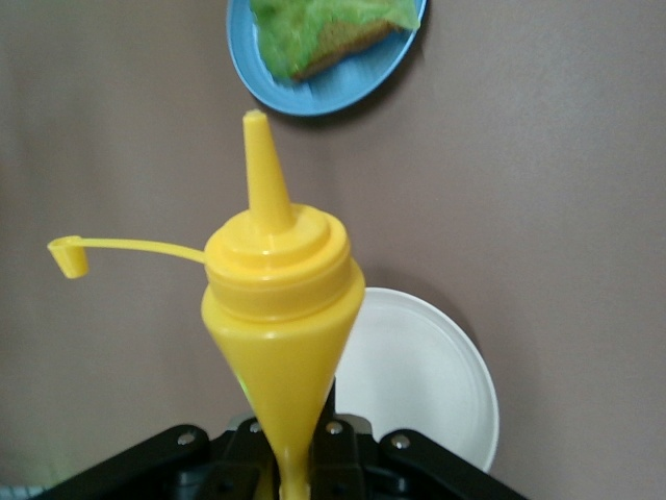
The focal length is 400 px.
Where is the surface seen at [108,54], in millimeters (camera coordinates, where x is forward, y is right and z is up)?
(524, -298, 259)

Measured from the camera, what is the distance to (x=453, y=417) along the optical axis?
33.8 centimetres

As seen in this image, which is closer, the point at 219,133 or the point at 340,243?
the point at 340,243

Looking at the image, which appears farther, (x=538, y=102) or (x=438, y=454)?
(x=538, y=102)

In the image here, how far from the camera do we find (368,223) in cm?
37.5

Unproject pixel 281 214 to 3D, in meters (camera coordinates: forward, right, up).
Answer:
(0.093, -0.013, 0.009)

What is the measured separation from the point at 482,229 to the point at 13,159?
687 mm

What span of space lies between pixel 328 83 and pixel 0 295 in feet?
2.015

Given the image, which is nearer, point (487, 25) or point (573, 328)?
point (573, 328)

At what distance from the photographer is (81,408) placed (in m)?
0.544

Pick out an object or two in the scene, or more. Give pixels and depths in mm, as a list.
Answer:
- blue plate (313, 99): 390 mm
- yellow squeeze bottle (282, 302): 89 mm

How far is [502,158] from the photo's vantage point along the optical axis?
32.8 cm

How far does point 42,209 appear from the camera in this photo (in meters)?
0.582

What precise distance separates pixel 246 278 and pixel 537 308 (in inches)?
11.54

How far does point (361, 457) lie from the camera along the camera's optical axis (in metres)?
0.108

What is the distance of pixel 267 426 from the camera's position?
0.107 m

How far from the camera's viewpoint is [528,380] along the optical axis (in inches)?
12.56

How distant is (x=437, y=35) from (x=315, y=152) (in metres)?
0.149
